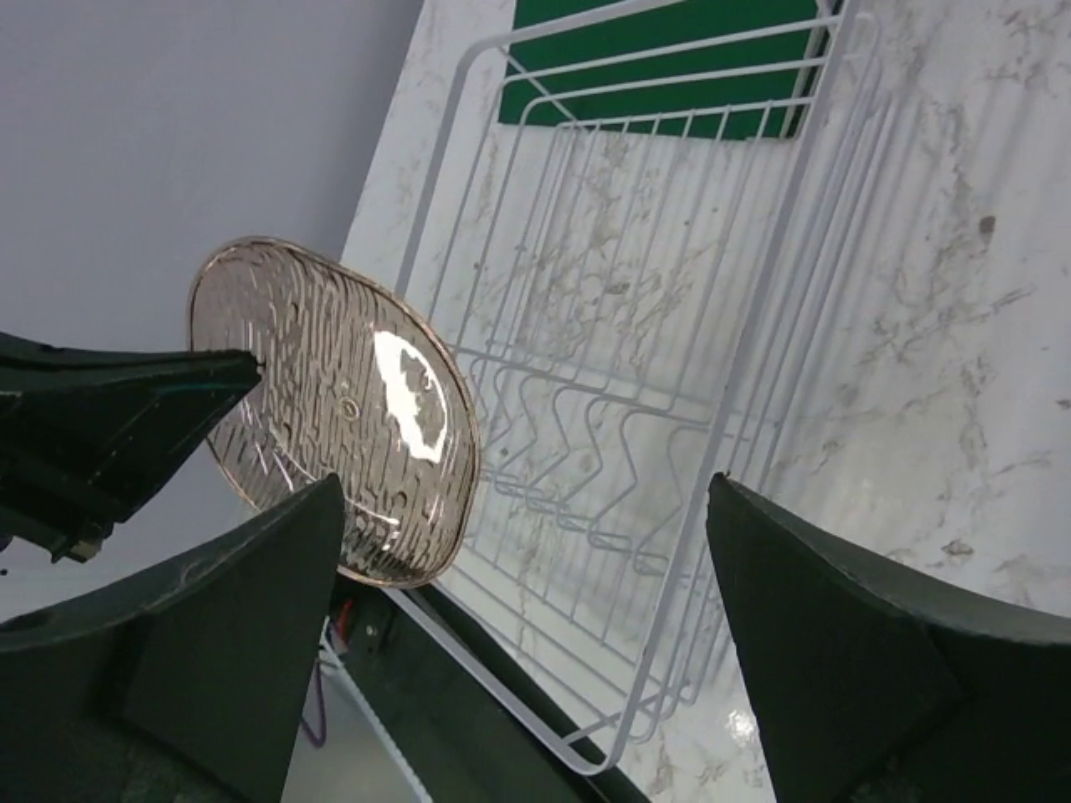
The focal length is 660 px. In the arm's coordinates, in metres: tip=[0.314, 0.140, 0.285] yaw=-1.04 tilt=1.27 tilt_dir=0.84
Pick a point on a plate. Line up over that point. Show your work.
Plate: at (330, 410)
Where the gripper would land: (894, 545)
Gap right in the picture: about -0.150 m
Gap up in the picture: about 0.055 m
Picture right, in the arm's axes = (cos(yaw), sin(yaw)) = (cos(-1.04), sin(-1.04)) = (0.506, -0.862)
Picture up, in the arm's axes = (-sin(yaw), cos(yaw)) = (0.862, 0.506)
Move = gap right * picture right + gap up * picture up = -0.150 * (0.506, -0.862) + 0.055 * (0.862, 0.506) = (-0.028, 0.157) m
Goal = tip + move = (0.314, 0.140) + (-0.028, 0.157) = (0.286, 0.297) m
Length of the move = sqrt((-0.028)^2 + 0.157^2) = 0.159 m
Lined up already (within 0.02 m)? 0.159 >= 0.02, so no
